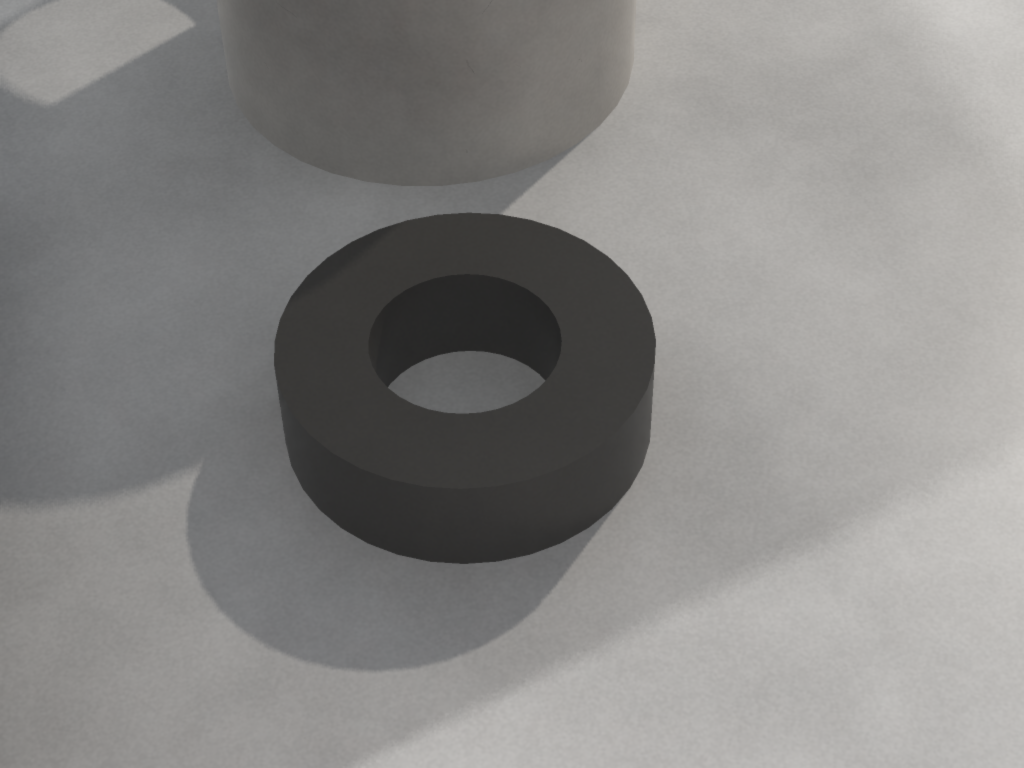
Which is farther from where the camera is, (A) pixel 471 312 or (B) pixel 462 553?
(A) pixel 471 312

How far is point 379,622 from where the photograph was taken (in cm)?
30.6

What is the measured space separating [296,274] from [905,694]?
0.448 feet

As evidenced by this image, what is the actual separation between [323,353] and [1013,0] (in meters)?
0.184

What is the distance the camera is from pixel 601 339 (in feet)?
1.052

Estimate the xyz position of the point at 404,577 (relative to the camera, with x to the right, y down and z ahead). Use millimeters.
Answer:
(-17, 31, 312)

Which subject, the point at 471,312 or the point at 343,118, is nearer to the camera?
the point at 471,312

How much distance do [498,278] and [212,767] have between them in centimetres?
9.6

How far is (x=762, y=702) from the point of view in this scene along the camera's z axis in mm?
295

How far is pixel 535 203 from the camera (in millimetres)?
372

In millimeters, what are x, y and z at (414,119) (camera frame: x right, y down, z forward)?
(-18, -50, 363)

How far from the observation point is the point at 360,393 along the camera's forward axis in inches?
12.32

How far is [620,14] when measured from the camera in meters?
0.375

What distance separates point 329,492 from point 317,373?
2.0cm

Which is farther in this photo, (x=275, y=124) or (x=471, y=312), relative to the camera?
(x=275, y=124)

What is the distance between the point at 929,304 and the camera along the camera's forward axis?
0.352 m

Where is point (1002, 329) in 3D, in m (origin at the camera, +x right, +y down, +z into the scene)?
(0.088, -0.010, 0.348)

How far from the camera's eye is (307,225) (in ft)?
1.209

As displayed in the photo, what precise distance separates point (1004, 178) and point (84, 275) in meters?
0.176

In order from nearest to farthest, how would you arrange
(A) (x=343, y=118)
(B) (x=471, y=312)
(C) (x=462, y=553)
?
(C) (x=462, y=553) → (B) (x=471, y=312) → (A) (x=343, y=118)

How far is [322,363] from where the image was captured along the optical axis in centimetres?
31.8

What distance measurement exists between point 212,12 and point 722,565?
7.01 inches

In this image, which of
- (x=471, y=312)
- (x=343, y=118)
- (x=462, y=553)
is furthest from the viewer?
(x=343, y=118)
